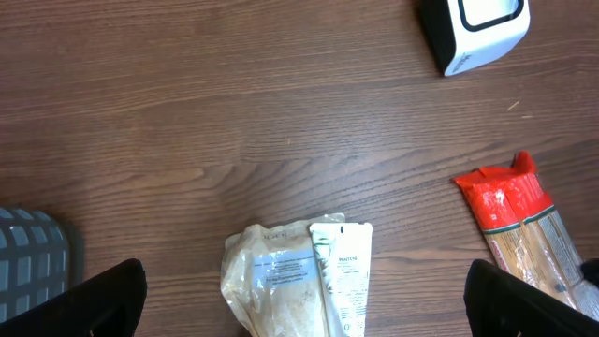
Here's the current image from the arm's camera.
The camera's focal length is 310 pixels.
<question>Looking at this photo, would you say the point at (480,300) is nearer to the camera than the point at (523,256)? Answer in JSON.</question>
<answer>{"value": true}</answer>
<question>I'd like the distance from the camera to the point at (114,36). Measure in centimeters. No need to be exact. Answer in JSON.</question>
<answer>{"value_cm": 39}</answer>
<question>How far from the camera would you say the point at (157,177) is? Measure in centimeters. No need to be exact. Answer in JSON.</question>
<answer>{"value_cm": 36}</answer>
<question>what is distance of the point at (114,212) to the camera
Measure in centimeters. No need to be exact. Answer in JSON.</question>
<answer>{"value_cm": 36}</answer>
<question>What distance is the point at (424,250) from the camera at? Measure in centimeters. No need to be exact. Answer in JSON.</question>
<answer>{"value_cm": 36}</answer>
<question>Depth to the point at (492,114), please. Measure in centimeters. No need to be exact. Answer in JSON.</question>
<answer>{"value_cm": 38}</answer>
